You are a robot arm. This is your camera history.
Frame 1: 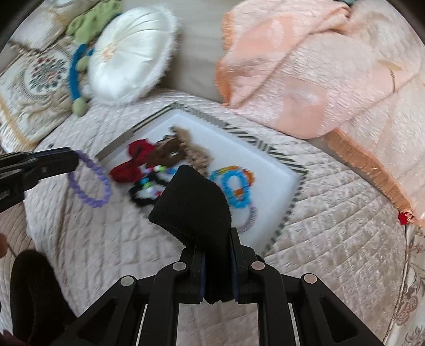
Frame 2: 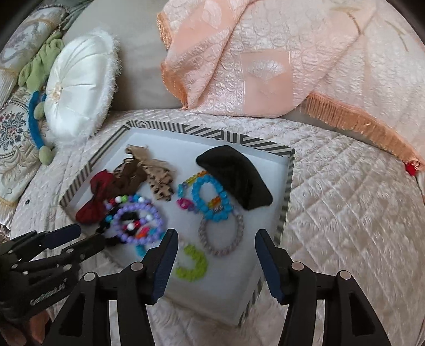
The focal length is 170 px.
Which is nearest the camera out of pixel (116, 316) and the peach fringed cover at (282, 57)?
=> pixel (116, 316)
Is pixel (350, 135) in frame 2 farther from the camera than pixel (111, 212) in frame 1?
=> yes
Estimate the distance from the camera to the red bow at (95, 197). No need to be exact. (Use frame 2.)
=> 22 cm
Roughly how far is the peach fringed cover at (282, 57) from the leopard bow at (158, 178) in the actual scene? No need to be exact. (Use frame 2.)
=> 29 cm
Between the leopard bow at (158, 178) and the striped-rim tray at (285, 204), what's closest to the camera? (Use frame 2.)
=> the striped-rim tray
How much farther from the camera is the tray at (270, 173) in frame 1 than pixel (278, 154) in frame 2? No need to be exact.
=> 6 cm
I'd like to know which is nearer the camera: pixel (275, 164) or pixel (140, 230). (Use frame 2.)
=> pixel (140, 230)
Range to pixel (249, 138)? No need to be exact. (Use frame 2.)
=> 24 cm
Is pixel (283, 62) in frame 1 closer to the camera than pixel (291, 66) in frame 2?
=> no
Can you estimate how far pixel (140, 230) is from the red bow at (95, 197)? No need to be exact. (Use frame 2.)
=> 11 cm
